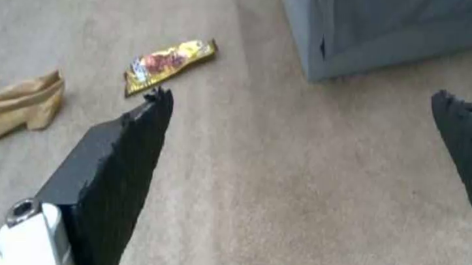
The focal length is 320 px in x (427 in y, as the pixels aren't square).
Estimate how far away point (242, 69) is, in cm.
68.1
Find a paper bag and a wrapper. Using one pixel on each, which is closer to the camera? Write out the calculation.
Paper bag: pixel (12, 105), depth ≈ 60.5 cm
Wrapper: pixel (169, 62), depth ≈ 69.0 cm
Depths: 60.5 < 69.0
Answer: paper bag
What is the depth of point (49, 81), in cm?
62.2
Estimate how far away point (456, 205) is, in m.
0.479
